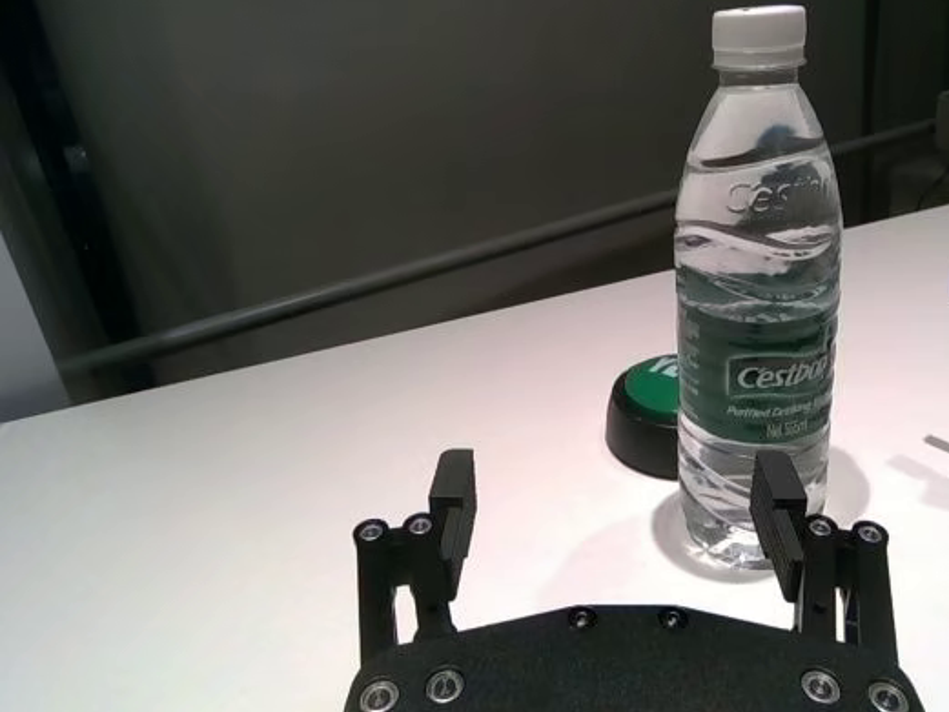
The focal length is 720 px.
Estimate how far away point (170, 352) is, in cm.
71.5
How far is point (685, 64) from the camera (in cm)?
111.6
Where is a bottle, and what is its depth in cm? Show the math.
Location: (758, 213)
Edge pixels: (757, 8), (757, 565)
Size in pixels = 565 - 8 = 557 px
Actual size ≈ 21.3 cm
Depth = focal length · actual size / size in pixels = 720 · 21.3 / 557 = 27.5 cm
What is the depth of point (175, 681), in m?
0.258
